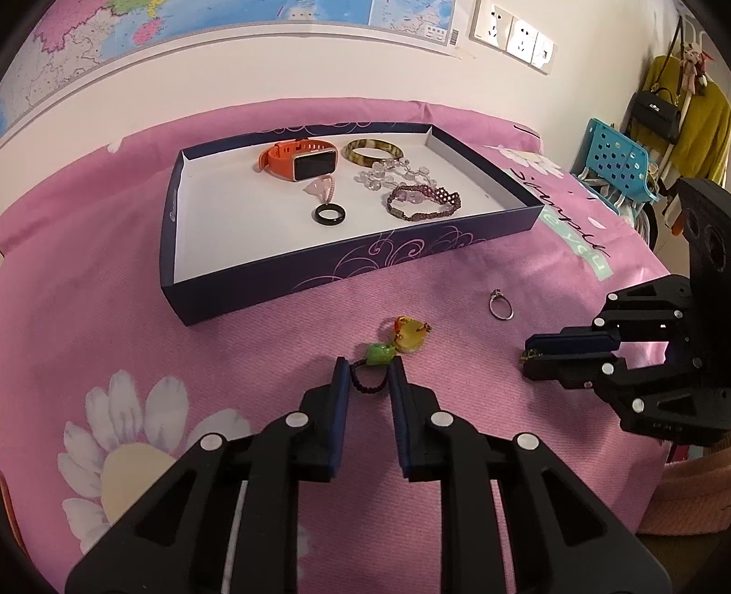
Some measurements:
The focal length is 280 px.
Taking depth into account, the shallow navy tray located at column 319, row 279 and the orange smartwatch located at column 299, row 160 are 12 cm apart.
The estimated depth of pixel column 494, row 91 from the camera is 38 cm.
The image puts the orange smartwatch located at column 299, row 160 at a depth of 21 cm.
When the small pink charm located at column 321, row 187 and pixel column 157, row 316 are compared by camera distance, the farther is the small pink charm located at column 321, row 187.
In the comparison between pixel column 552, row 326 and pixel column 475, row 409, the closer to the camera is pixel column 475, row 409.
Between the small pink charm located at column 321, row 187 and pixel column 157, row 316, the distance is 15 cm.
